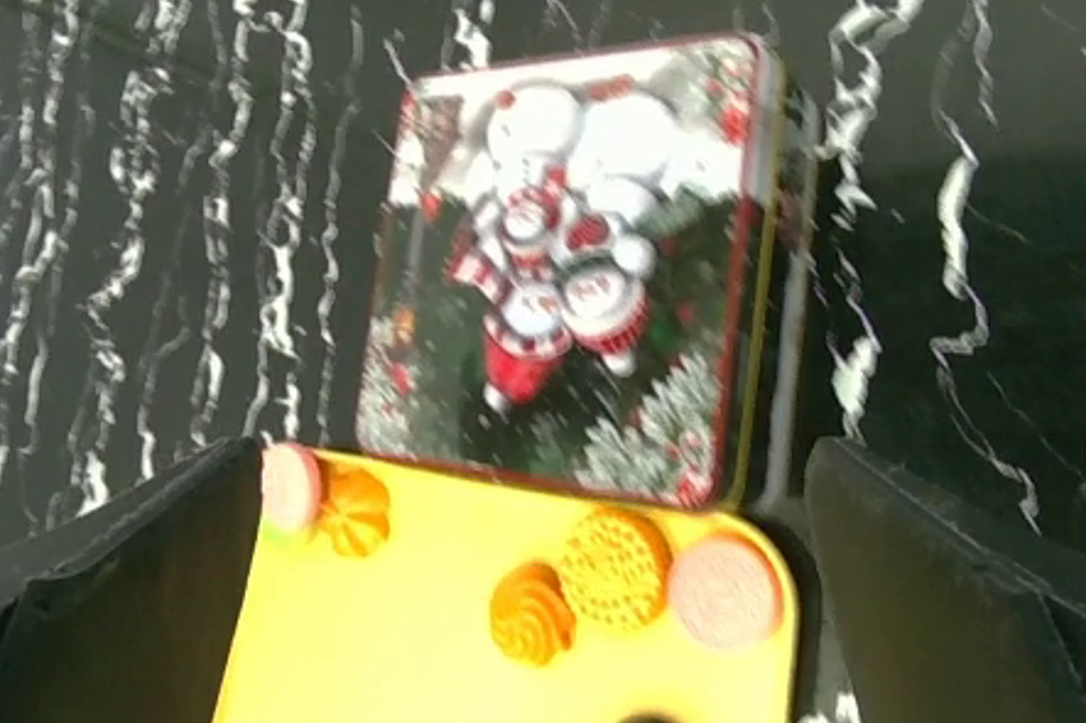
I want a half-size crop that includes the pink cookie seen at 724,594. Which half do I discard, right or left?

left

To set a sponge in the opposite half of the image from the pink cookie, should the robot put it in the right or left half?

left

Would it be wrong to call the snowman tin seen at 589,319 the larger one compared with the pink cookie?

no

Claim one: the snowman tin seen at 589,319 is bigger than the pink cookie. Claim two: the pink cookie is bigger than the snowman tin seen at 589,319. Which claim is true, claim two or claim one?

claim one

